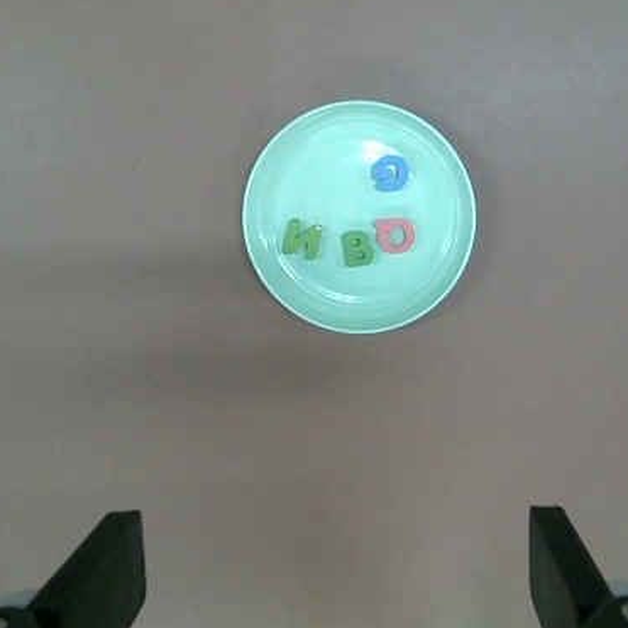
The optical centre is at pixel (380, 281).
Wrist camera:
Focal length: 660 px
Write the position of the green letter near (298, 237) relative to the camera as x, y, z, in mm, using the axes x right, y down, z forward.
-71, -39, 579

